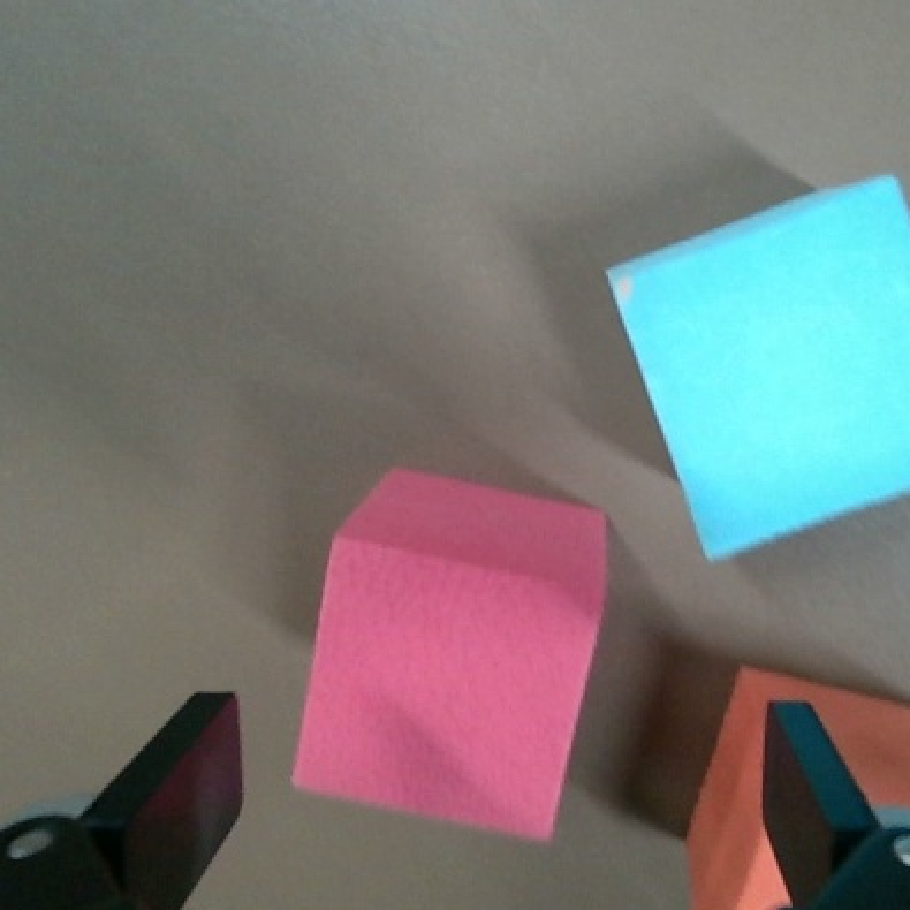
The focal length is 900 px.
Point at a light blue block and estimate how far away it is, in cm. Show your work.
Pixel: (786, 332)
Edge pixels: (749, 218), (849, 510)
Span in pixels = sqrt((849 - 749)^2 + (510 - 218)^2) = 309 px
True span ≈ 6.3 cm
Distance = focal length * true span / span in pixels = 900 * 6.3 / 309 = 18.3 cm
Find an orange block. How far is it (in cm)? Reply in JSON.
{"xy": [908, 754], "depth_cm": 22.5}
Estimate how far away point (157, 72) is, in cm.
23.1
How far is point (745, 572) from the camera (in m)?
0.247
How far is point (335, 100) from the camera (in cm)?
23.0
